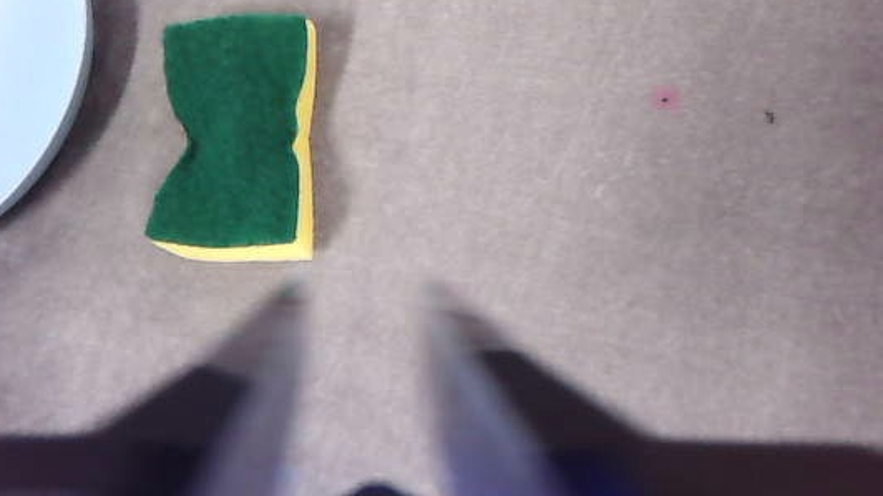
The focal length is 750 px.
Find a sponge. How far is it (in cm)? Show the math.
Position in the image: (231, 201)
Edges: (229, 261), (232, 15)
Size in pixels = √((232 - 229)² + (261 - 15)²) = 246 px
Actual size ≈ 10.2 cm
Depth = focal length · actual size / size in pixels = 750 · 10.2 / 246 = 31.1 cm
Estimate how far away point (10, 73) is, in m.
0.379
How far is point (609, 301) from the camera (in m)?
0.285
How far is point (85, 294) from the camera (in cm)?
34.5
